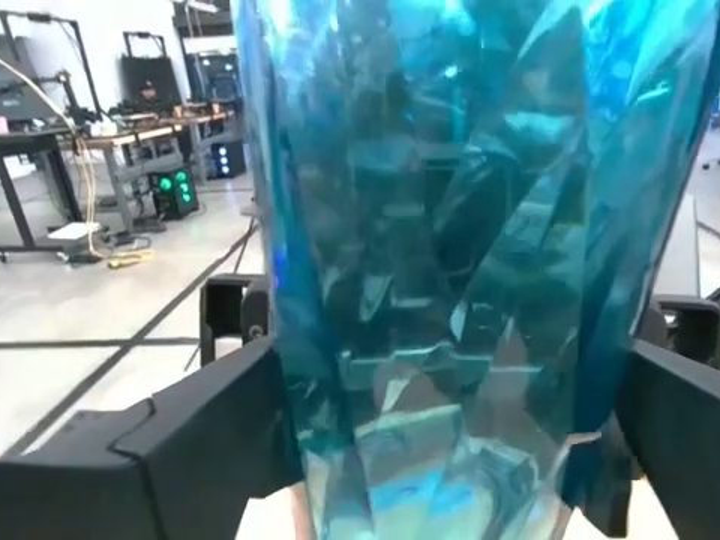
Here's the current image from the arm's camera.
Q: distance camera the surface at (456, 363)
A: 82 mm
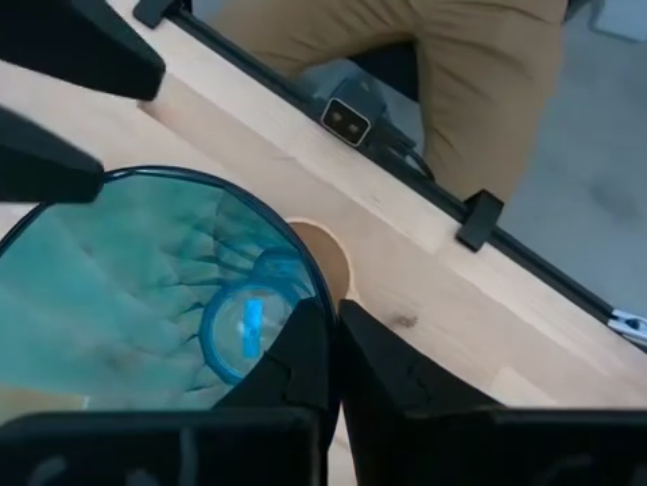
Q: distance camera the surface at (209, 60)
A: 420 mm
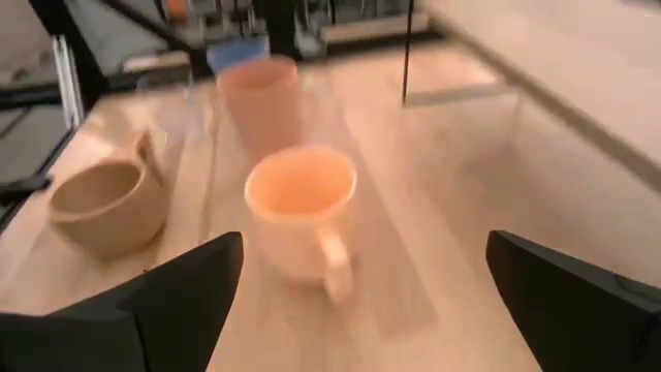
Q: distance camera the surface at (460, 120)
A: 470 mm
